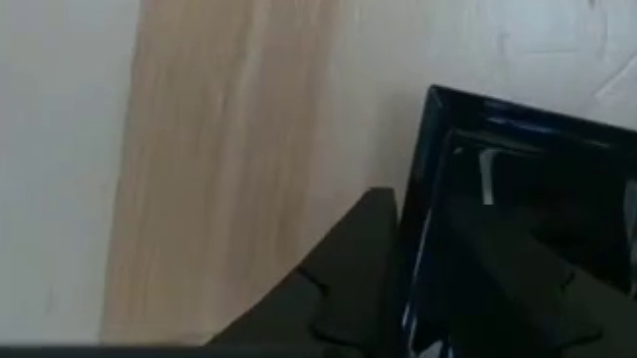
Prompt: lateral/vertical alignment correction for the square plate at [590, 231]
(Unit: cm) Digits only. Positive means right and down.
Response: 2.8, 0.0

